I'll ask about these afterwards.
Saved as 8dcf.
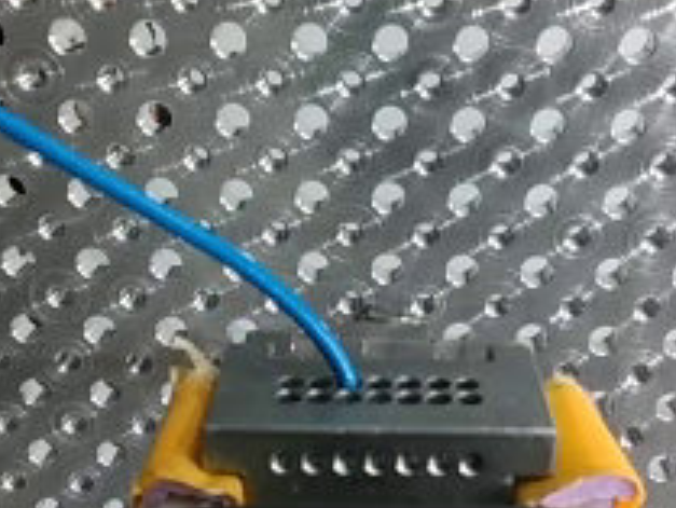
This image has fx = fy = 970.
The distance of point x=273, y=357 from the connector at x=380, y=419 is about 1.8 centimeters.
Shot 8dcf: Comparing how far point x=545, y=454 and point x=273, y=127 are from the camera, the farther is point x=273, y=127.
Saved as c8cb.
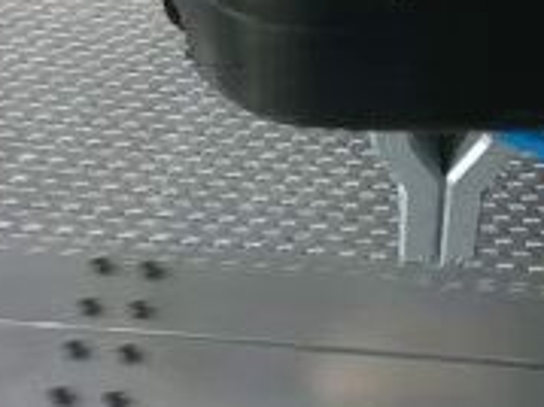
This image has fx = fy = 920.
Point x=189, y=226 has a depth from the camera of 59.9 centimeters.
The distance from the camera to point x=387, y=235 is 58.8 centimeters.
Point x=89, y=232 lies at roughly 59.9 centimeters from the camera.
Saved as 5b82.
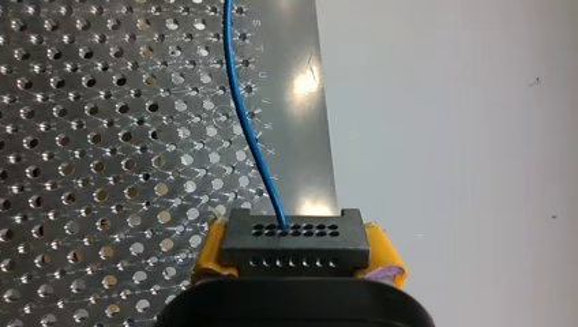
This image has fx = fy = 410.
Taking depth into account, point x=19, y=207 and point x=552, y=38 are 47.0 centimeters apart.
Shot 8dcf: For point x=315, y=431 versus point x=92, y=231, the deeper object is point x=92, y=231.
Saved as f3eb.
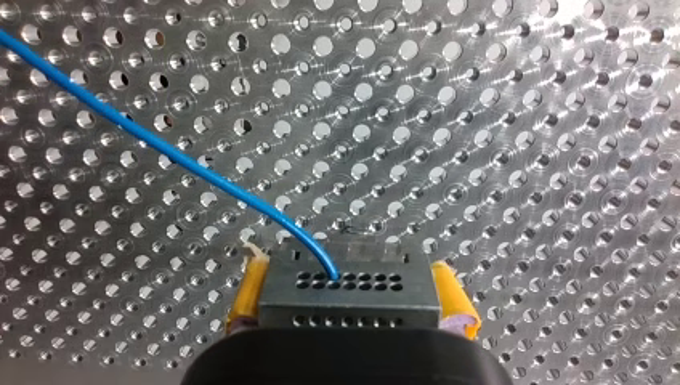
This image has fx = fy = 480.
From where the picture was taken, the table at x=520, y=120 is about 23.4 centimeters away.
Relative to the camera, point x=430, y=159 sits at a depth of 24.4 centimeters.
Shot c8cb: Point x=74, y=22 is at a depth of 74.1 centimeters.
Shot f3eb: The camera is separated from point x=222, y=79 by 23.5 centimeters.
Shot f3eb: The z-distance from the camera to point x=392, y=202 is 25.3 centimeters.
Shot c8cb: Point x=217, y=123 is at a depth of 66.2 centimeters.
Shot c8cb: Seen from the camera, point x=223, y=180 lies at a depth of 62.6 centimeters.
